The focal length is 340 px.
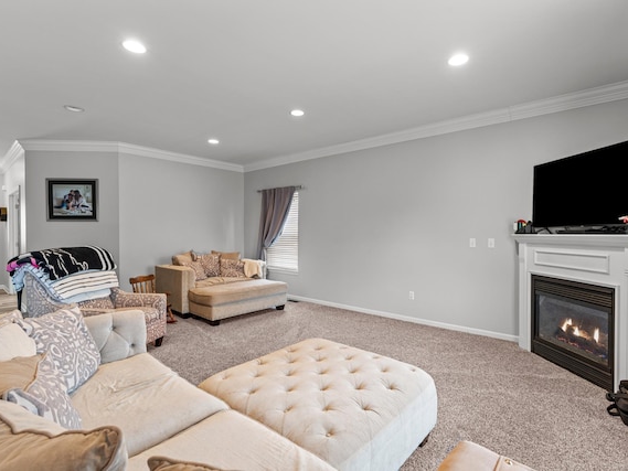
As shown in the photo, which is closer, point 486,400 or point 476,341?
point 486,400

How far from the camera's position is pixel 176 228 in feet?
18.9

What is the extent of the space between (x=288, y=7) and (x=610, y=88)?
3.02m

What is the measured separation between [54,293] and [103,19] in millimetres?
2479

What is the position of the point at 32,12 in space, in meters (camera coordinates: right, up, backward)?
(-1.71, 1.36, -2.09)

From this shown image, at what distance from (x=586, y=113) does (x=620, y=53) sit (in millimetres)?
805

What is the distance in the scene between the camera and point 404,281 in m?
4.49

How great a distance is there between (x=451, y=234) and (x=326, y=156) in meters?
2.32

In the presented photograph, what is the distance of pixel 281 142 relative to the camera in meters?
5.07

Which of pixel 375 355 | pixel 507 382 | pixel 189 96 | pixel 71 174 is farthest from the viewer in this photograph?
pixel 71 174

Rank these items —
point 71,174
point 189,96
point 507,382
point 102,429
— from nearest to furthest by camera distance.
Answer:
1. point 102,429
2. point 507,382
3. point 189,96
4. point 71,174

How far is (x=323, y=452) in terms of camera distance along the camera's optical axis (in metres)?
1.30

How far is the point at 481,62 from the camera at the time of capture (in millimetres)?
2622

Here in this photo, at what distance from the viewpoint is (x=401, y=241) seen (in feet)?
14.8

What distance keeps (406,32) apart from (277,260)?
15.0 feet

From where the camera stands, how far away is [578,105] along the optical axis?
10.6 feet

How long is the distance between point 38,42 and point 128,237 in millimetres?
3253

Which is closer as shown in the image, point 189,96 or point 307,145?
point 189,96

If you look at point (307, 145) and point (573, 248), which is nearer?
point (573, 248)

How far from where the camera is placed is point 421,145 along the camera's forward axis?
14.1 feet

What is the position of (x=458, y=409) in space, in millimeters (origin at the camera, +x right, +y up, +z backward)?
(984, -1185, -2283)

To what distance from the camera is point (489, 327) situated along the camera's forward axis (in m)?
3.78

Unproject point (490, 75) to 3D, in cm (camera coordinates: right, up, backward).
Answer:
(150, 136, -284)
